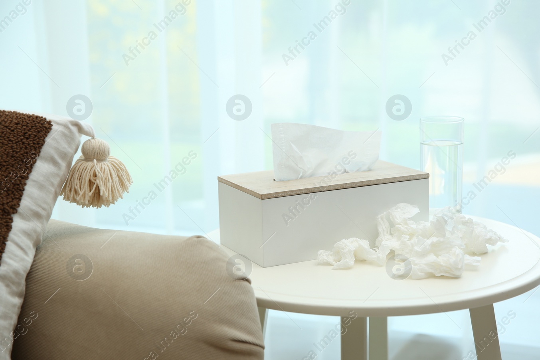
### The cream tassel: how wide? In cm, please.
7cm

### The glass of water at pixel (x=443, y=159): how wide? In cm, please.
6cm

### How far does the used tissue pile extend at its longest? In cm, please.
23cm

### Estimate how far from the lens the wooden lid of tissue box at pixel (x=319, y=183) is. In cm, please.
98cm

